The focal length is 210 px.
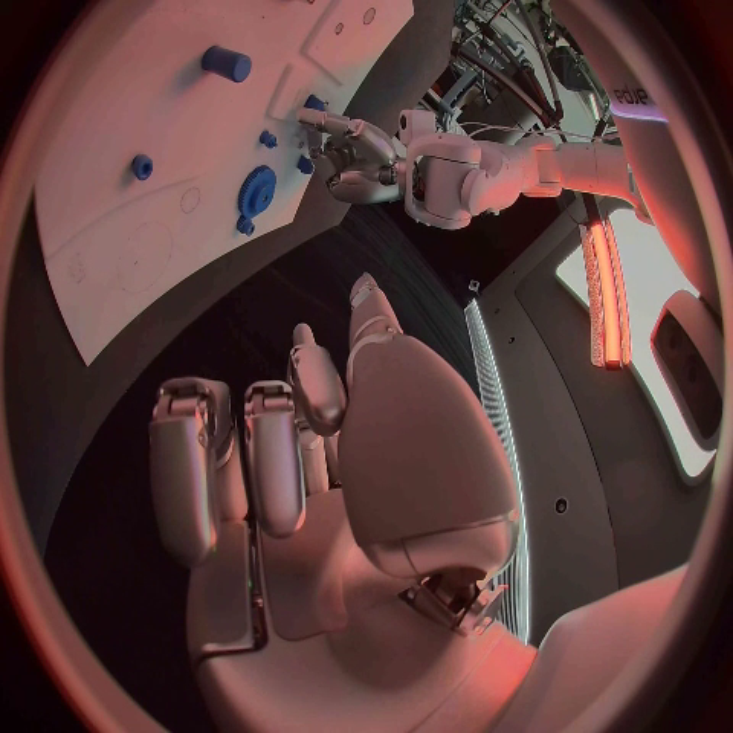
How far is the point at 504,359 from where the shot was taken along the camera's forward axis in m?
1.71

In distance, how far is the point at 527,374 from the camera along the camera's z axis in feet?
4.68

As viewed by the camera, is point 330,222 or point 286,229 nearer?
point 286,229

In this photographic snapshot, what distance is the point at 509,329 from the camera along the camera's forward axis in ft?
5.98

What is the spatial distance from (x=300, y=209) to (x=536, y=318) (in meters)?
2.21

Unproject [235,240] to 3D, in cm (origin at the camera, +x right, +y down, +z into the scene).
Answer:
(-18.5, -15.1, 25.1)

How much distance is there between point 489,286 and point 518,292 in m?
0.51

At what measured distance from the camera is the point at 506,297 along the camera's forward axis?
205.3cm

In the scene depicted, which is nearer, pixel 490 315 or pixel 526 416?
pixel 526 416

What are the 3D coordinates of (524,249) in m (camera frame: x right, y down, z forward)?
(2.247, -1.286, 2.112)

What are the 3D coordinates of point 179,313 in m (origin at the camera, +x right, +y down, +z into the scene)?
(-0.261, -0.061, 0.224)

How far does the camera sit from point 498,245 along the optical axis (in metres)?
2.16

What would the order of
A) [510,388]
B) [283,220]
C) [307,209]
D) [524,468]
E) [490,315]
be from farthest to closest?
[490,315] > [510,388] > [524,468] > [307,209] > [283,220]

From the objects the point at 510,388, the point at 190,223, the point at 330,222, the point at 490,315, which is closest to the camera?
the point at 190,223

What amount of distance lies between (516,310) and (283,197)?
7.915ft

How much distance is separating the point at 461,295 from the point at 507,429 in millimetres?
1621

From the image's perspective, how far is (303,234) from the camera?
0.51 meters

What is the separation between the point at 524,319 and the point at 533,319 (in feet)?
0.36

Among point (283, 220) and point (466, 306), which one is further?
point (466, 306)

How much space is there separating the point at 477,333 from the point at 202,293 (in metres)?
2.55

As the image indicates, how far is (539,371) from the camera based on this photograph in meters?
1.33

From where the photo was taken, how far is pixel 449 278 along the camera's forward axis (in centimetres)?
241.2

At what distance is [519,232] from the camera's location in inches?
80.49
